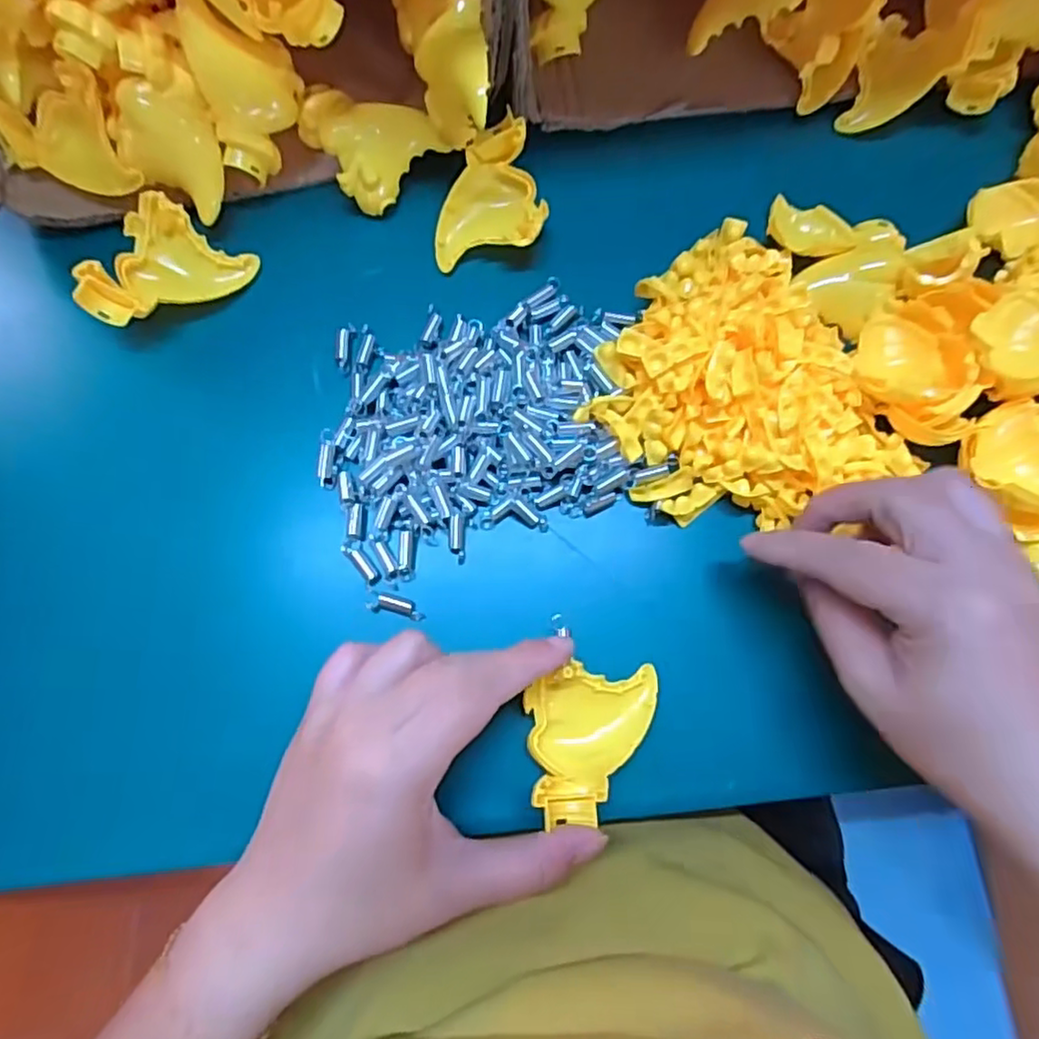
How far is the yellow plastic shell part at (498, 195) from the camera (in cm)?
32.9
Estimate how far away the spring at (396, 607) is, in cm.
29.9
